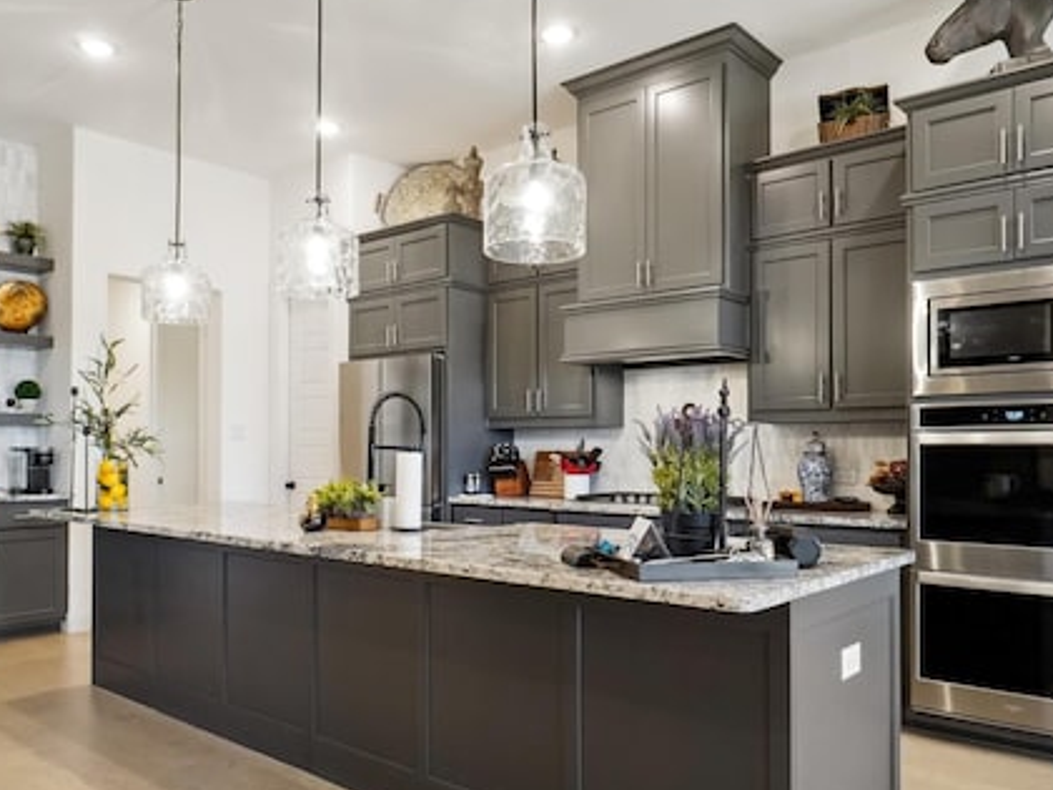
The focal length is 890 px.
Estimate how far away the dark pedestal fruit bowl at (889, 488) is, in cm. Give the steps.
Edge pixels: (891, 460), (891, 514)
Actual size: about 25.0 cm
Apparent size = 514 - 460 = 54 px
Depth = focal length * actual size / apparent size = 890 * 25.0 / 54 = 412.0 cm
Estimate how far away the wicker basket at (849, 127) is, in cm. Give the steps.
Edge pixels: (817, 133), (889, 123)
Actual size: about 34.0 cm
Apparent size = sqrt((889 - 817)^2 + (133 - 123)^2) = 73 px
Depth = focal length * actual size / apparent size = 890 * 34.0 / 73 = 414.5 cm
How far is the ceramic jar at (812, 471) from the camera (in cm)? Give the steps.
Edge pixels: (815, 432), (815, 503)
Actual size: about 35.7 cm
Apparent size = 503 - 432 = 71 px
Depth = focal length * actual size / apparent size = 890 * 35.7 / 71 = 447.5 cm
